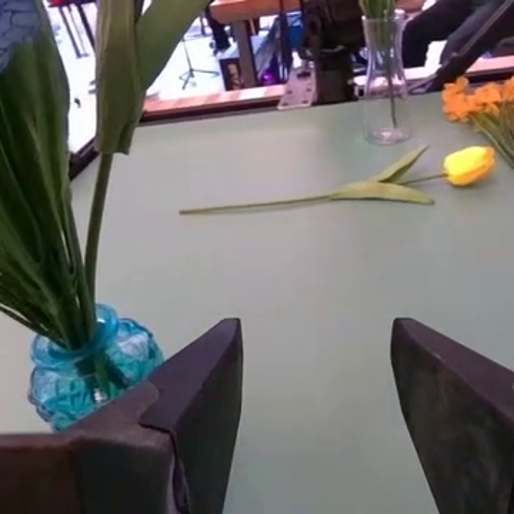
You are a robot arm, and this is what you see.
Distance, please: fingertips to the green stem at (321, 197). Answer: 38.9 cm
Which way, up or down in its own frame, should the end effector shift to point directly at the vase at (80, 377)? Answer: Down
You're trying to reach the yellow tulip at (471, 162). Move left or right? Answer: Right
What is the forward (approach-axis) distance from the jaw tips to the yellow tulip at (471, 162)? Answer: 35.7 cm
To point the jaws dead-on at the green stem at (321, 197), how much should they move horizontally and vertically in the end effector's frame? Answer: Right by 3.8 cm / down by 4.8 cm
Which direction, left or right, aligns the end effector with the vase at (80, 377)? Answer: Left
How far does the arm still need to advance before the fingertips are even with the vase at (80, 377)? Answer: 6.3 cm
